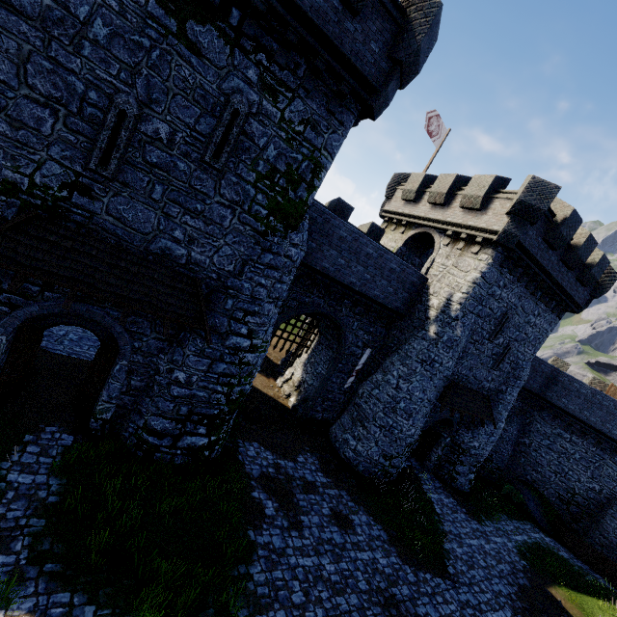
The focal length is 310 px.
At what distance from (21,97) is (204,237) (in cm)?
496

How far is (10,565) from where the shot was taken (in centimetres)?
660

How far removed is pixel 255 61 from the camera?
336 inches

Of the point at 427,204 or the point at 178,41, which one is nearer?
the point at 178,41

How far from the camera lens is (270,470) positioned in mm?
13336

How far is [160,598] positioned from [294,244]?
10438 millimetres

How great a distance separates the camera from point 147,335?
402 inches

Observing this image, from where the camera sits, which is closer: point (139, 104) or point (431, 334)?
point (139, 104)

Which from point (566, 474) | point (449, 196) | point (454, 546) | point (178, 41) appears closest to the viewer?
point (178, 41)

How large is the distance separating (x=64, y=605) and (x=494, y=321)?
65.6 ft

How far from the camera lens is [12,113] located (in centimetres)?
708

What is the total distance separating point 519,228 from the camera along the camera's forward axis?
1477cm

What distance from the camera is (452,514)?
693 inches

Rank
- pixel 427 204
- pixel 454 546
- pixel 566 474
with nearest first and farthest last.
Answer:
pixel 454 546 < pixel 427 204 < pixel 566 474

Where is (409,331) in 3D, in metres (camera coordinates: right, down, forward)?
(5.90, 1.33, 18.06)

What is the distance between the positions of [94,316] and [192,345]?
2933 millimetres

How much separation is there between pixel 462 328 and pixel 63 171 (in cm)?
1720

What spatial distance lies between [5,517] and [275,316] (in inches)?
347

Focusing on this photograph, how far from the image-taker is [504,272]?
16.3 m

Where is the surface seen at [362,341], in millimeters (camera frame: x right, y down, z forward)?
(3233, 2010, 18641)

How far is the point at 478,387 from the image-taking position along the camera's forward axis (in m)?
19.7

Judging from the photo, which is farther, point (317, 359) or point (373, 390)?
point (317, 359)

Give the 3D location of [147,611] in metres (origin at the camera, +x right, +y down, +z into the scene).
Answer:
(-3.54, 6.64, 6.76)
